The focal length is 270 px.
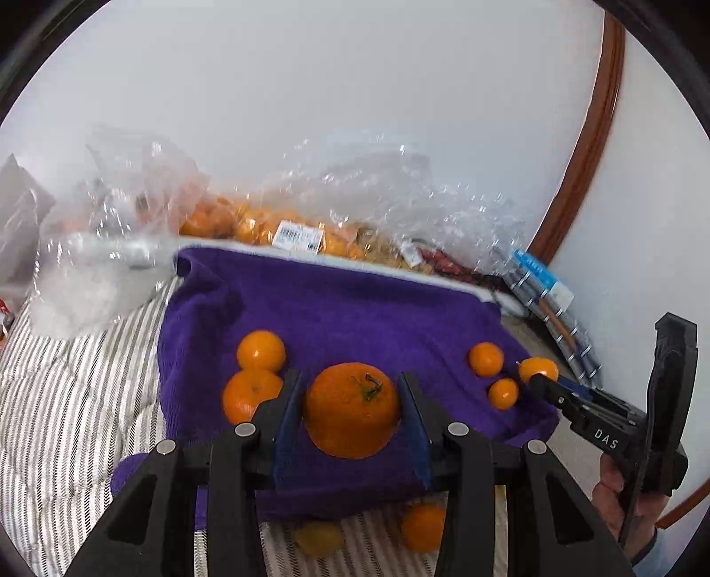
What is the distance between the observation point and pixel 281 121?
0.978 feet

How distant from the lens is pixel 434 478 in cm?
6.2

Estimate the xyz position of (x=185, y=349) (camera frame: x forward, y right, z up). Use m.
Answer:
(0.143, -0.100, -0.025)

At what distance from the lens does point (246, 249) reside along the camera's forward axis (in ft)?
0.793

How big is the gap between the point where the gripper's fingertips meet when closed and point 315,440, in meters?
0.037

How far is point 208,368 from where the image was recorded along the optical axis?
16.0 cm

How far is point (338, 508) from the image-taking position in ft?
0.373

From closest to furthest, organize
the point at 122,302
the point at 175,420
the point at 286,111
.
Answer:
the point at 175,420 → the point at 122,302 → the point at 286,111

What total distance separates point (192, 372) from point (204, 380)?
1.2 centimetres

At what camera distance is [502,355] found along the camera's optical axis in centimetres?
27.8

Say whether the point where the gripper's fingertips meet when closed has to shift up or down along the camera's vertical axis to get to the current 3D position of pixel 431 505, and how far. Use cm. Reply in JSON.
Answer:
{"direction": "down", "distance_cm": 8.4}

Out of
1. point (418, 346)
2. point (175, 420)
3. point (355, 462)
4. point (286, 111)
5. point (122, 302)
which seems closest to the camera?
point (175, 420)

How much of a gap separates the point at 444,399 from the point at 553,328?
0.294 meters

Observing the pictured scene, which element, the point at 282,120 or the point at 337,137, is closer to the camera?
the point at 282,120

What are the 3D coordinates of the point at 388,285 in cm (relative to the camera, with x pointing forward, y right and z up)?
(29.4, 4.1, 2.5)

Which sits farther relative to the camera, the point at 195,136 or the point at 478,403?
the point at 195,136

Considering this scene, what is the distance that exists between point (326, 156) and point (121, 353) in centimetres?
34.6

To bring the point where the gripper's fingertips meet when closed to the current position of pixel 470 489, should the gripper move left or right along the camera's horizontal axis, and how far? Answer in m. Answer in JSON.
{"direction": "right", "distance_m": 0.029}

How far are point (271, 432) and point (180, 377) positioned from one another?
3.56 inches

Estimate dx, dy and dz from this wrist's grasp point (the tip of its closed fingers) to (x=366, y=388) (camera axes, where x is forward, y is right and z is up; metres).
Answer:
(-0.029, 0.007, 0.004)

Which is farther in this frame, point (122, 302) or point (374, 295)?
point (374, 295)

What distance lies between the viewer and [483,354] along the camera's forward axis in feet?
0.838

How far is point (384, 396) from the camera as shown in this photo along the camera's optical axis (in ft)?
0.334

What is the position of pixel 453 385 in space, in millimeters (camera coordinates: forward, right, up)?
(240, 99, -74)

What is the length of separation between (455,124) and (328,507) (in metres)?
0.520

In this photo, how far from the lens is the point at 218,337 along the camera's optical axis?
0.186 meters

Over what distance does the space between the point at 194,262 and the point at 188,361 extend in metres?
0.072
